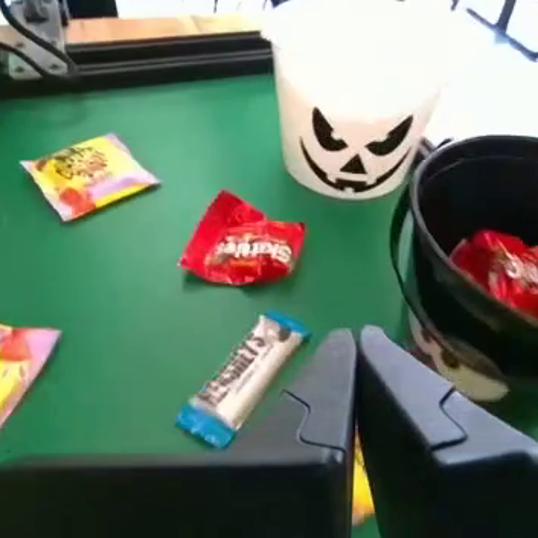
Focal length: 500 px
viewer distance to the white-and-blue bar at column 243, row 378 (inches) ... 11.2
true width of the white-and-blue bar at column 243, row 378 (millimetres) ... 28
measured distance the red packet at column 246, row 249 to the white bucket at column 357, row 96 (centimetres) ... 12.9
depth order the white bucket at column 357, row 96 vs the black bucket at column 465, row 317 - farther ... white bucket
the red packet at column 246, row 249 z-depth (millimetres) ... 345
